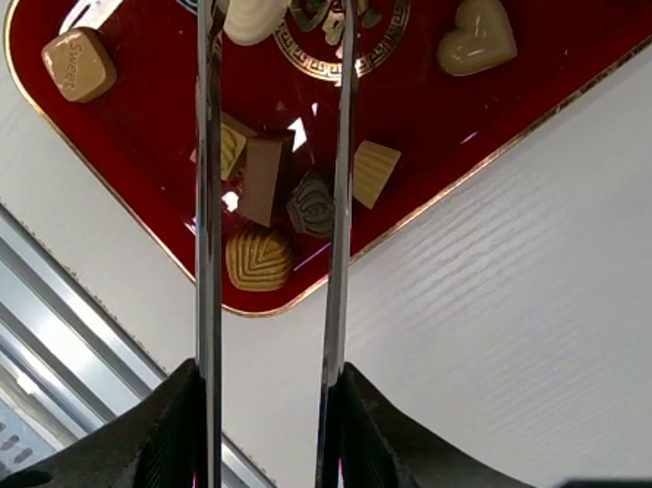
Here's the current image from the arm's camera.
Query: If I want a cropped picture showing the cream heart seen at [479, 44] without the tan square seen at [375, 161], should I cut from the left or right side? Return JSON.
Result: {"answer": "left"}
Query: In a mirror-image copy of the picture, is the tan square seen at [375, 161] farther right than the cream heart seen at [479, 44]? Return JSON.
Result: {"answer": "yes"}
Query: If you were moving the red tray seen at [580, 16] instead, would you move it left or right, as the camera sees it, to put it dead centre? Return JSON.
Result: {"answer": "left"}
